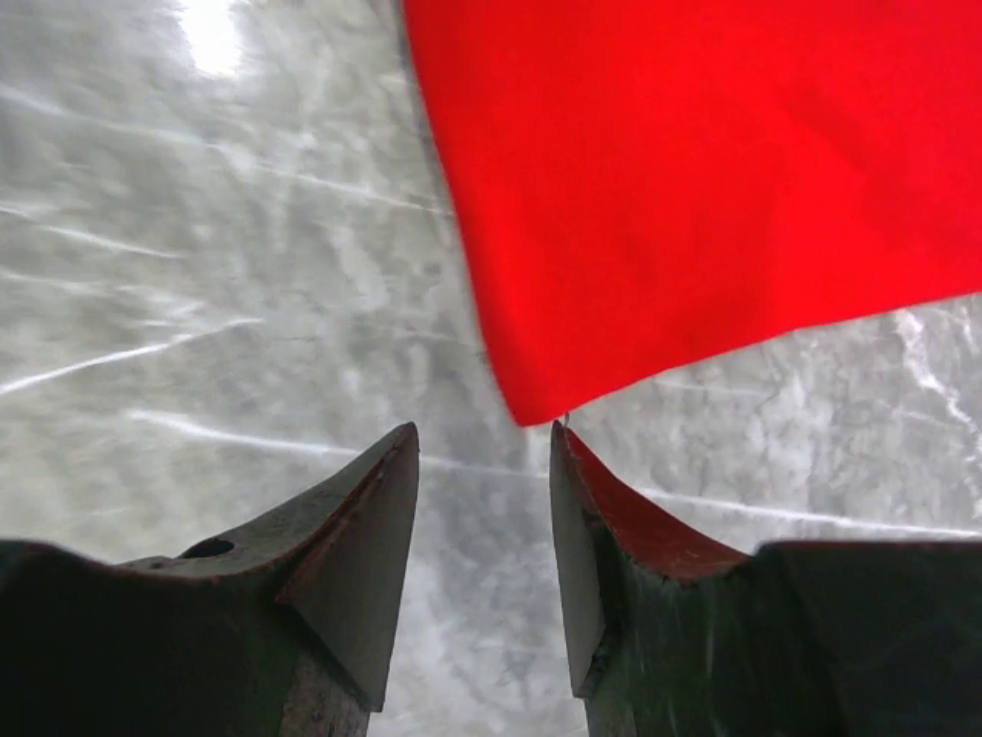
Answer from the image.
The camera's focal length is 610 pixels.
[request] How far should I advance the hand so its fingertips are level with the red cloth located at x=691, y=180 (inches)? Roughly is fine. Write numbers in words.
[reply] Three inches
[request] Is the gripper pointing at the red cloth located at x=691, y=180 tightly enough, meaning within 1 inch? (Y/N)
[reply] N
